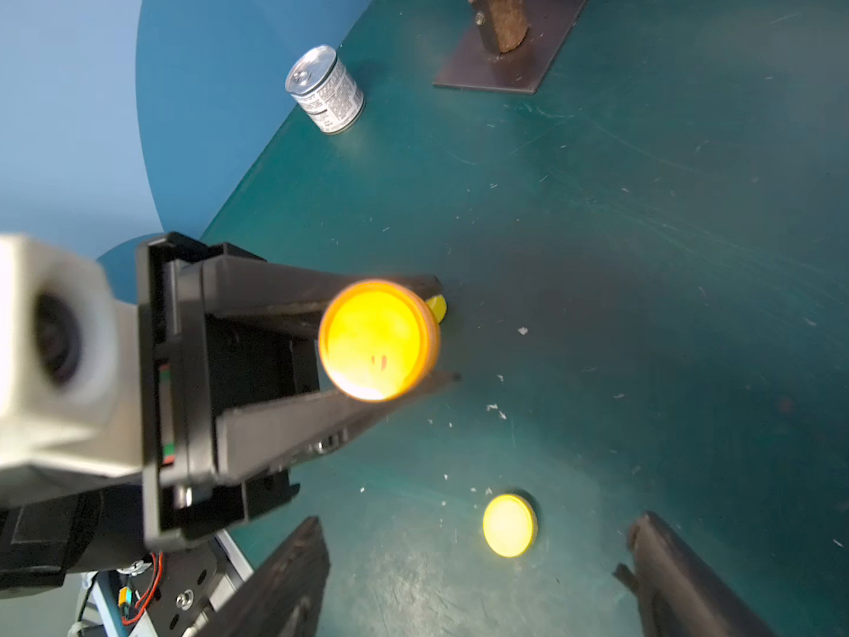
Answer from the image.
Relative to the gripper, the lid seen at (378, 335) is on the left.
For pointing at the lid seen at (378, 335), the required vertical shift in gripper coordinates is up.
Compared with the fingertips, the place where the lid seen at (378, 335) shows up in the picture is higher.
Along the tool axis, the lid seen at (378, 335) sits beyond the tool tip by 1.5 in.
